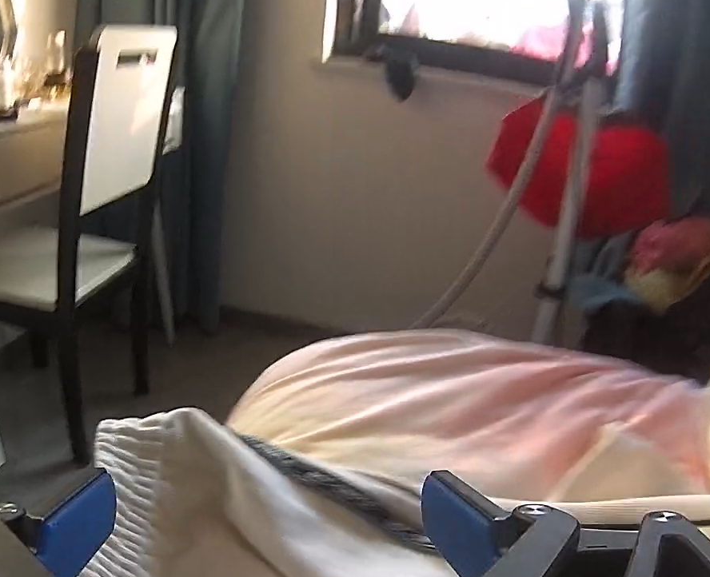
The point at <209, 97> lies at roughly 5.2 ft from the camera.
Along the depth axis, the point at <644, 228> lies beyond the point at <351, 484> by 3.2 ft.
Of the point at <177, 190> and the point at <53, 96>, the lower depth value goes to the point at <53, 96>.
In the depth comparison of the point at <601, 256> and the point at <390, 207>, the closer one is the point at <601, 256>.
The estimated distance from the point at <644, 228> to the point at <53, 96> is 4.6 ft.
